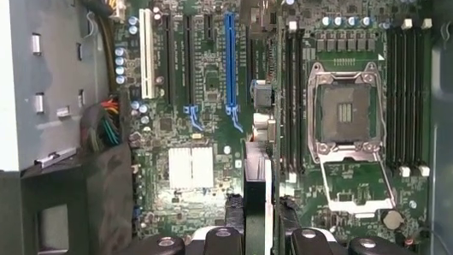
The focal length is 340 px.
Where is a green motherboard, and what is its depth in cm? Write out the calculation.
Pixel: (194, 169)
Edge pixels: (131, 100), (429, 95)
Apparent span = sqrt((429 - 131)**2 + (100 - 95)**2) = 298 px
Physical span ~ 30.4 cm
Distance from the camera = focal length * physical span / apparent span = 340 * 30.4 / 298 = 34.7 cm
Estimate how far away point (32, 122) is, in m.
0.210
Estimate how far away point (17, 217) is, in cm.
19.6
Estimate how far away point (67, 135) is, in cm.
25.3
